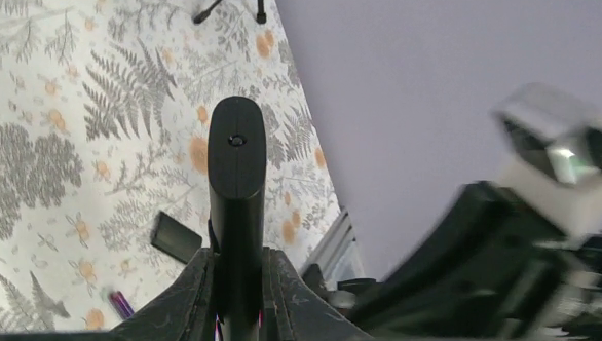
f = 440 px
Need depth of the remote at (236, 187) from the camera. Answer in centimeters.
10.3 cm
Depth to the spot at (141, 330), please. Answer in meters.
0.073 m
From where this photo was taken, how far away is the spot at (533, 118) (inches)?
8.9 in
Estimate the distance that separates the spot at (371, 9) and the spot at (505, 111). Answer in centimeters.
60.8 cm
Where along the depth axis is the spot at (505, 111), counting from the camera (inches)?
9.4 in
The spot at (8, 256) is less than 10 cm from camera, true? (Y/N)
N
